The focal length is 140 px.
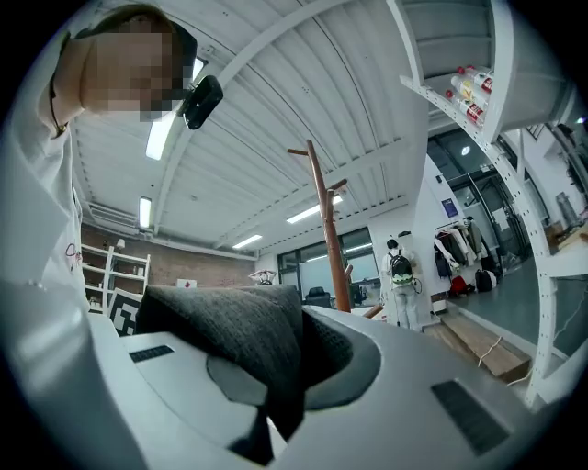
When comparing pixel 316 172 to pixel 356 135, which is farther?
pixel 356 135

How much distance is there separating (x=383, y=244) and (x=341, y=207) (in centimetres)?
132.4

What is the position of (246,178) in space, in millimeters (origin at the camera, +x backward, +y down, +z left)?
(-2137, -957, 816)

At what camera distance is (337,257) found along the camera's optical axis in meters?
0.332

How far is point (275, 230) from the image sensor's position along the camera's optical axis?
13.773ft

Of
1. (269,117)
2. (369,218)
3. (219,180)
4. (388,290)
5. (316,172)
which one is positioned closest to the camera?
(316,172)

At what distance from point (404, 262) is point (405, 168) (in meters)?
1.794

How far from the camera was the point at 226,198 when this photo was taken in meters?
2.525

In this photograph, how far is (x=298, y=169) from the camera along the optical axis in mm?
2097

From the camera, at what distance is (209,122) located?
1208 mm

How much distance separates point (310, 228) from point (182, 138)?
367.4 cm

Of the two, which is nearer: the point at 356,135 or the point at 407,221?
the point at 356,135

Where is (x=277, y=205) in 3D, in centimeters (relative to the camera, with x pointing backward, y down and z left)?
(-276.9, -62.9, 38.3)

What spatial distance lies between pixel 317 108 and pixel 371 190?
2.085 metres

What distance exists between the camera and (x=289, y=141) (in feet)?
5.384

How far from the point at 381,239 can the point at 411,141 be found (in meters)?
2.225

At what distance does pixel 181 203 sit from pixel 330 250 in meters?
3.297

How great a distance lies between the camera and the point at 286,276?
4.864 meters

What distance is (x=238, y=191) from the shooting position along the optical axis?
93.88 inches

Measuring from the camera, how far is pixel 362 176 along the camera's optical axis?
7.687ft

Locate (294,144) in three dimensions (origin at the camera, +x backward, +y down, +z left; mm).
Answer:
(-1688, -1246, 19)

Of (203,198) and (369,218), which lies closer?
(203,198)

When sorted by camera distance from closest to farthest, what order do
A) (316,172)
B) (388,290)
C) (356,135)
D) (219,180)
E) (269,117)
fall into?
(316,172), (269,117), (356,135), (219,180), (388,290)
